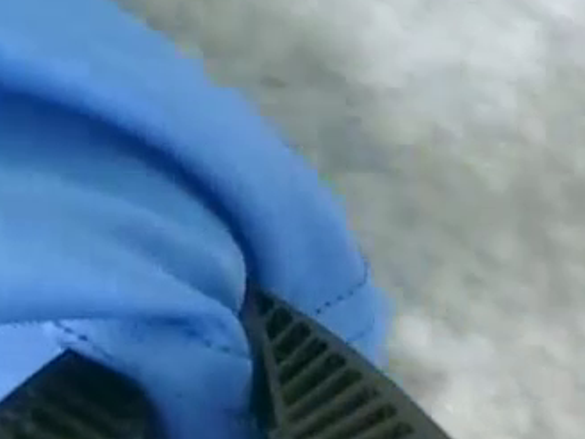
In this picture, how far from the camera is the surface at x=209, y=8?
About 6.2 in from the camera.

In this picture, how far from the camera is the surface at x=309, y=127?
About 6.6 in from the camera.

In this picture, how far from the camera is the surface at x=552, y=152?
About 6.8 in from the camera.

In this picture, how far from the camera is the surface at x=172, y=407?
About 4.6 in from the camera.

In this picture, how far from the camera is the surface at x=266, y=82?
About 6.4 in from the camera.

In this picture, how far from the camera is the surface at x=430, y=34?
About 6.4 in from the camera.

